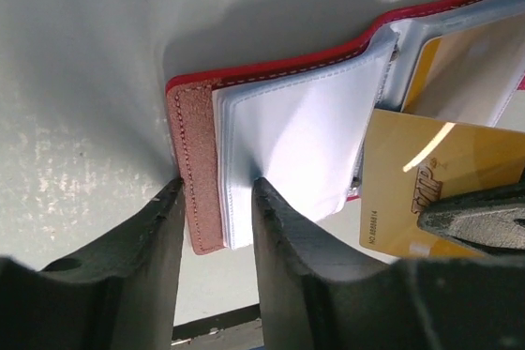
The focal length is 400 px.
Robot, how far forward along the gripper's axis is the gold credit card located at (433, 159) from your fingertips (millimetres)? Something like 11 millimetres.
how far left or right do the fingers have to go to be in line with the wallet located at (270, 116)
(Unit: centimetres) Around 1.8 centimetres to the right.
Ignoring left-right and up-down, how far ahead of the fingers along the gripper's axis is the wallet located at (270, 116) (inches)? About 0.2 inches.
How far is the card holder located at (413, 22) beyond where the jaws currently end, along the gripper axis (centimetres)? About 3.1 centimetres along the axis.
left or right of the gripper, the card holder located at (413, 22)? Right.
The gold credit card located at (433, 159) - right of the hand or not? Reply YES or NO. YES
